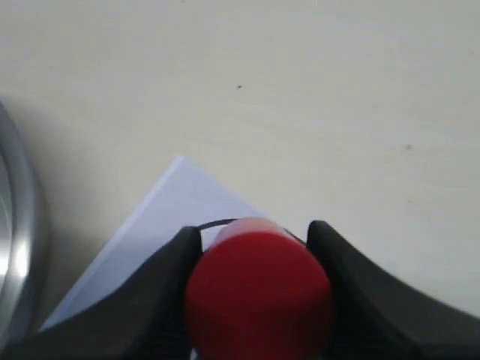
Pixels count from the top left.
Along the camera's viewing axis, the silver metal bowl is 5.1 in out.
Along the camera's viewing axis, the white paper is 7.1 in out.
